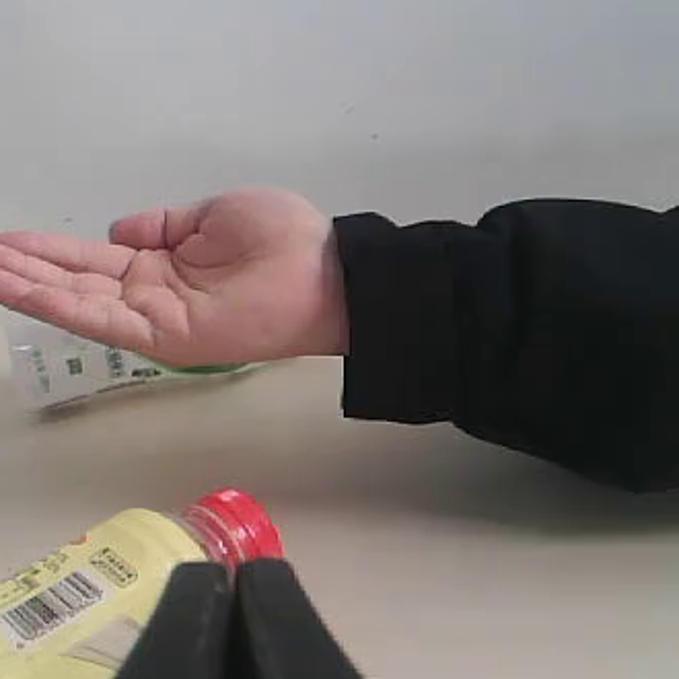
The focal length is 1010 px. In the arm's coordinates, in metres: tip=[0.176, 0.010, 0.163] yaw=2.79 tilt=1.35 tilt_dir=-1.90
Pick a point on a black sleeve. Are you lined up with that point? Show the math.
Black sleeve: at (614, 332)
Where the gripper would land if lowered straight down: below the picture
Offset right in the picture ~ 0.127 m
Offset up in the picture ~ 0.213 m
Picture right, in the arm's axes = (cos(yaw), sin(yaw)) = (cos(2.79), sin(2.79)) = (-0.939, 0.344)
Picture up, in the arm's axes = (-sin(yaw), cos(yaw)) = (-0.344, -0.939)
Move = offset right * picture right + offset up * picture up = 0.127 * (-0.939, 0.344) + 0.213 * (-0.344, -0.939) = (-0.193, -0.156) m
Goal = tip + move = (0.176, 0.010) + (-0.193, -0.156) = (-0.017, -0.146) m
Length of the move = sqrt((-0.193)**2 + (-0.156)**2) = 0.248 m
Lined up (within 0.02 m)? 0.248 >= 0.02, so no
